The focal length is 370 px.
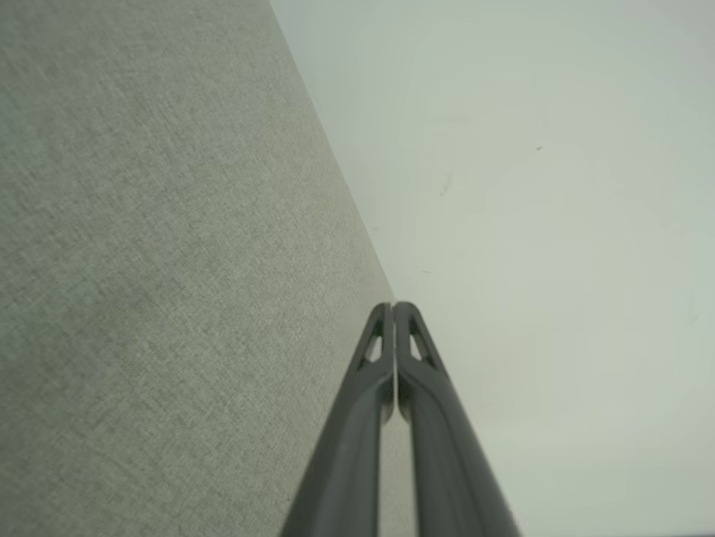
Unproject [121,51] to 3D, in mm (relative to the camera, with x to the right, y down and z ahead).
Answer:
(-96, -88, 148)

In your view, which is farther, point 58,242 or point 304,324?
point 304,324

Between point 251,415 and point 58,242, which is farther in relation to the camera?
point 251,415

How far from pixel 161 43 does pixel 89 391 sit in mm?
152

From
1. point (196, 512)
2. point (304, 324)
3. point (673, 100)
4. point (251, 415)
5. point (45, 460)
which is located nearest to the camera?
point (45, 460)

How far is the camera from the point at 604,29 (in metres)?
0.41

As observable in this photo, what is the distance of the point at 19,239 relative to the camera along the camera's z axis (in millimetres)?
109

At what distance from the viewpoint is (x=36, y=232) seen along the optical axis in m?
0.11

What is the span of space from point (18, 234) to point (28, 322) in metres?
0.03

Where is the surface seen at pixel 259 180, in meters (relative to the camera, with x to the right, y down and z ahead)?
(-0.057, -0.051, 0.215)

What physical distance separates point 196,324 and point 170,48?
0.13 m

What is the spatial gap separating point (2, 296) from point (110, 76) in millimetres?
91

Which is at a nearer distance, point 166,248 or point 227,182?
point 166,248

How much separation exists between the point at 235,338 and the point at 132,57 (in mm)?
128

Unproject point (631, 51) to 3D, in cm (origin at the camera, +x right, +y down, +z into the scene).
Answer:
(34.4, -27.3, 41.8)

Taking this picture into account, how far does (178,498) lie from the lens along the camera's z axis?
13.8 cm

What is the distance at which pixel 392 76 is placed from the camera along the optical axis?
52.6 centimetres

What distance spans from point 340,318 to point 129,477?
16.6cm

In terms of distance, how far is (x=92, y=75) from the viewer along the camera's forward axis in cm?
13.5

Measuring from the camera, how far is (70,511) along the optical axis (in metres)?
0.11

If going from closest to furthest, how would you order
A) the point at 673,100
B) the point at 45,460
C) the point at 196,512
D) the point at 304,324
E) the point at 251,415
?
the point at 45,460 → the point at 196,512 → the point at 251,415 → the point at 304,324 → the point at 673,100

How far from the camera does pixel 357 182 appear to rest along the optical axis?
65.0cm

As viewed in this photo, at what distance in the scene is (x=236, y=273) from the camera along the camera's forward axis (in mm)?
183
